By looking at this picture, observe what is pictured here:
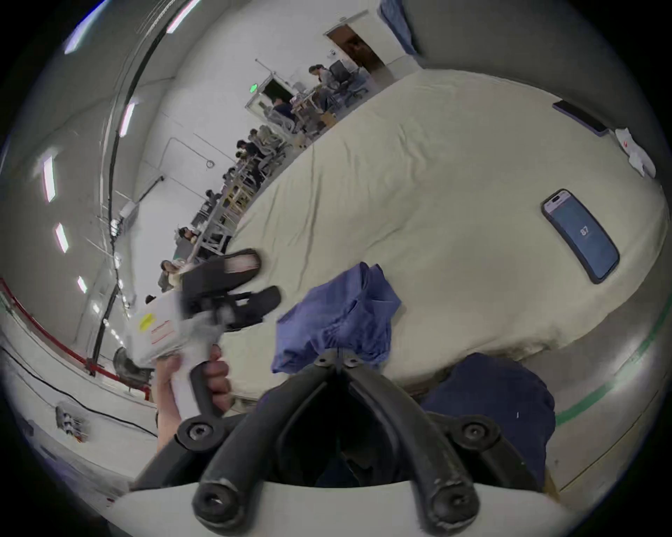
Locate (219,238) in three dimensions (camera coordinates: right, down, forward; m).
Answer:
(-1.360, -0.347, 2.054)

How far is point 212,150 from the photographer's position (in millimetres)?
5784

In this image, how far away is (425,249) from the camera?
12.75 inches

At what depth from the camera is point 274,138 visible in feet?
15.59

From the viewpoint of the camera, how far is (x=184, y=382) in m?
0.16

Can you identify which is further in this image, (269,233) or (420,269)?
(269,233)

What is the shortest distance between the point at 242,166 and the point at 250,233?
15.485 ft

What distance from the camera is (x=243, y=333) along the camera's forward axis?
672mm

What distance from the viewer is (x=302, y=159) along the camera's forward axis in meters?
1.18

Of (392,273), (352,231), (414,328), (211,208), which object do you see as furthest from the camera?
(211,208)

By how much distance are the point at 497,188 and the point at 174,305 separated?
1.652ft

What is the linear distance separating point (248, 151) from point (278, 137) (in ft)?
4.37

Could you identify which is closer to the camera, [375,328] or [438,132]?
[375,328]

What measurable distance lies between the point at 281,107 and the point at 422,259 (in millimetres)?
4314

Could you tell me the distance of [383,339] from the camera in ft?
0.99

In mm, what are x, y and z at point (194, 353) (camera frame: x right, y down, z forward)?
(-162, 97, 178)

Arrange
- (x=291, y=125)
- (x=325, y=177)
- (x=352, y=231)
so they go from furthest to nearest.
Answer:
(x=291, y=125) → (x=325, y=177) → (x=352, y=231)

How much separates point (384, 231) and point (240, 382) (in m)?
0.65

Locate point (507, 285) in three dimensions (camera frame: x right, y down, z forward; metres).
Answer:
(0.233, 0.023, 0.205)

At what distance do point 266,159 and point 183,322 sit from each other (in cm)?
526.8

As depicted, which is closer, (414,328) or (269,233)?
(414,328)

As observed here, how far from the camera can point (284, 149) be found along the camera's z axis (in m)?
5.01

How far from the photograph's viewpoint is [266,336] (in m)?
0.56
